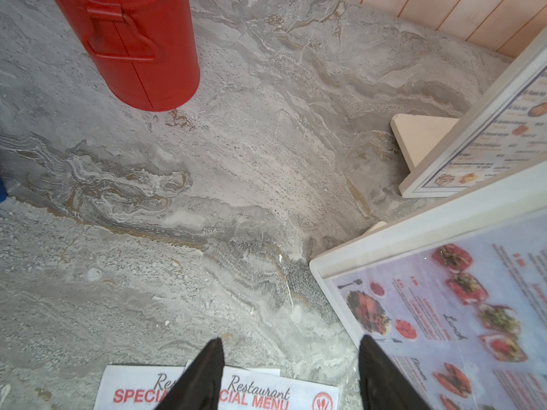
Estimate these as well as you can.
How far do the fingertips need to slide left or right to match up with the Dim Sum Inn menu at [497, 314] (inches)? 4.2 inches right
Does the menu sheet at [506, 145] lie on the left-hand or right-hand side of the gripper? right
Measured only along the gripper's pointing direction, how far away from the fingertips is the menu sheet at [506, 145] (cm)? approximately 16.7 centimeters
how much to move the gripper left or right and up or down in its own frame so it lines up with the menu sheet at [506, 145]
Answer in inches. 8.2 inches right and 1.6 inches up
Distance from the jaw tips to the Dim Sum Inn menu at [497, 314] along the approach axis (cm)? approximately 2.4 centimeters
